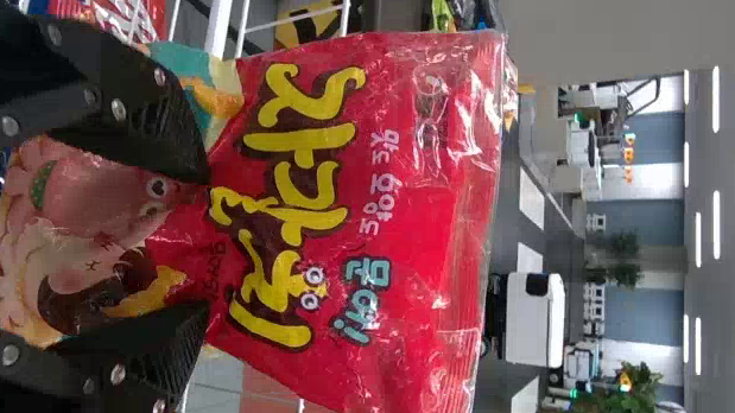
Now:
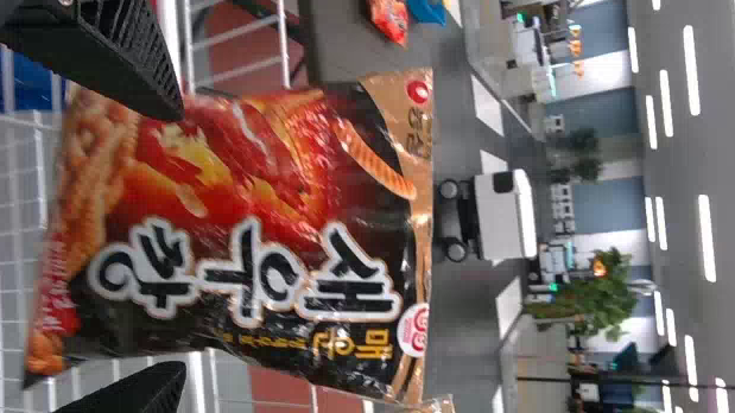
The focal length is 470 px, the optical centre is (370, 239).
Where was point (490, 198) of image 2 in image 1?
[521, 299]
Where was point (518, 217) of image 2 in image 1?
[547, 324]
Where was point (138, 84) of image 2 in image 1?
moved
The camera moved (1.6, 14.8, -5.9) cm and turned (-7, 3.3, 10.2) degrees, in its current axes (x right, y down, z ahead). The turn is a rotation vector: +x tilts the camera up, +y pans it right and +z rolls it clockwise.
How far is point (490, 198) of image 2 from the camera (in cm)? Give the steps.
In image 1: (521, 299)
Lens distortion: small
Without the rotation = (521, 299) rotated by (7, -3.3, -10.2) degrees = (494, 216)
Parallax in y = 216 - 198 = 18 px
Pixels from centre = 216 - 239 = -23 px
Depth = (focal length * move down - pixels from centre * move ahead) / parallax = (470 * 14.8 - (-23) * (-5.9)) / 18 = (6956 - 135.7) / 18 = 6820.3 / 18 = 378.9 cm
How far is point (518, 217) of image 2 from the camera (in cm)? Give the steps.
In image 1: (547, 324)
Lens distortion: small
Without the rotation = (547, 324) rotated by (7, -3.3, -10.2) degrees = (522, 236)
Parallax in y = 236 - 217 = 19 px
Pixels from centre = 236 - 239 = -3 px
Depth = (focal length * move down - pixels from centre * move ahead) / parallax = (470 * 14.8 - (-3) * (-5.9)) / 19 = (6956 - 17.7) / 19 = 6938.3 / 19 = 365.2 cm
